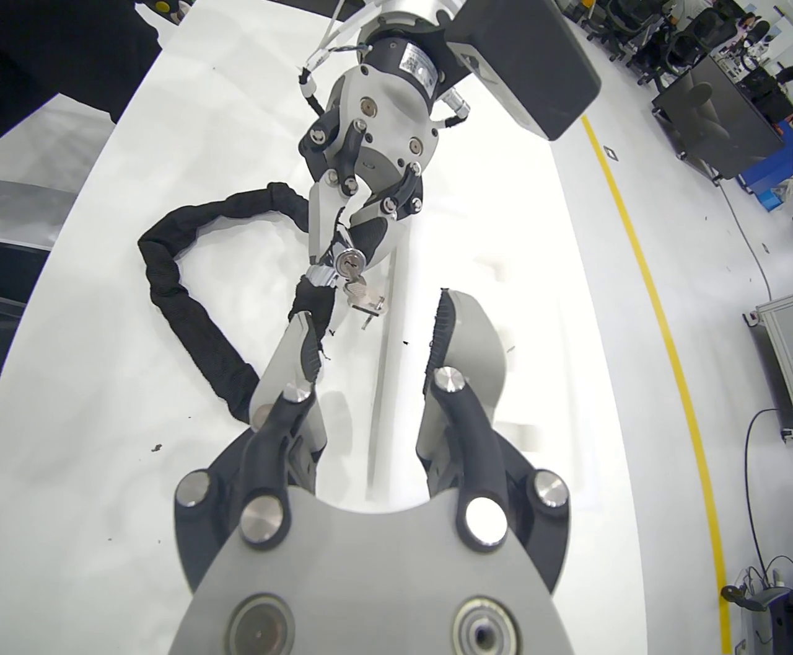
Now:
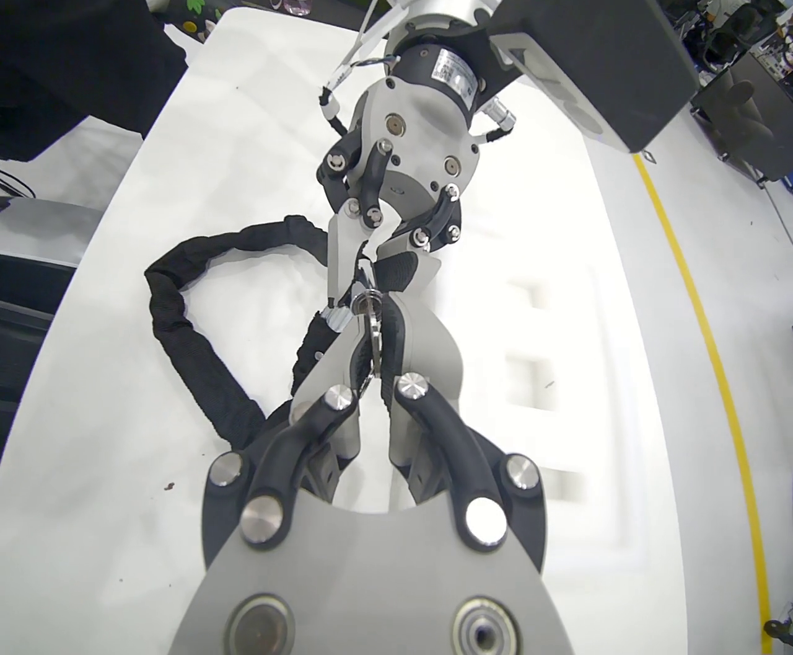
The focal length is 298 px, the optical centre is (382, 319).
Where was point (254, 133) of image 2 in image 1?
[232, 112]
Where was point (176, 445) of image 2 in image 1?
[164, 406]
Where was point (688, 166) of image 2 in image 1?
[648, 162]
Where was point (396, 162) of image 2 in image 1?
[369, 140]
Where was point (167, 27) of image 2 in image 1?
[138, 6]
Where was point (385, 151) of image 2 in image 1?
[360, 129]
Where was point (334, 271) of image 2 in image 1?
[316, 233]
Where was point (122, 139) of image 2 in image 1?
[86, 121]
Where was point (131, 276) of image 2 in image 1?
[112, 247]
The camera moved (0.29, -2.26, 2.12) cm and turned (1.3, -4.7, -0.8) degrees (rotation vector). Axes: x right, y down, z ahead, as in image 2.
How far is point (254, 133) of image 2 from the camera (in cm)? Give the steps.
Same point in image 1: (232, 112)
Lens distortion: too large to triangulate
Estimated depth ≈ 33.0 cm
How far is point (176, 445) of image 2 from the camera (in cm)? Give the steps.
Same point in image 1: (164, 406)
Lens distortion: small
With the camera's turn undone = (164, 406) rotated by (-1.3, 4.7, 0.8) degrees = (197, 406)
Disparity in y = 406 − 445 = -39 px
Pixels from centre = 406 − 319 = 87 px
Depth = (focal length × move down − pixels from centre × move ahead) / disparity = (298 × (-2.26) − 87 × 2.12) / (-39) = (-673.48 − 184.44) / (-39) = -857.92 / (-39) = 22.0 cm
